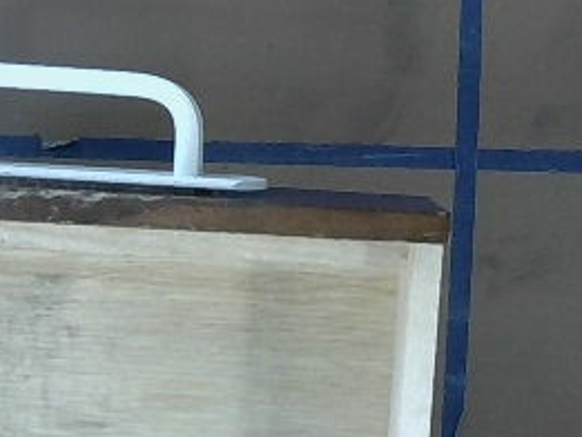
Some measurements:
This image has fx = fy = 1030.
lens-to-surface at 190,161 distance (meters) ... 0.321
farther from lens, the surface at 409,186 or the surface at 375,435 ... surface at 409,186
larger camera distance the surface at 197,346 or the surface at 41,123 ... surface at 41,123
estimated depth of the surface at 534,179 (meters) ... 0.460
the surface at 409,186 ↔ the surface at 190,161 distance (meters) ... 0.167
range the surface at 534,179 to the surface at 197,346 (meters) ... 0.182
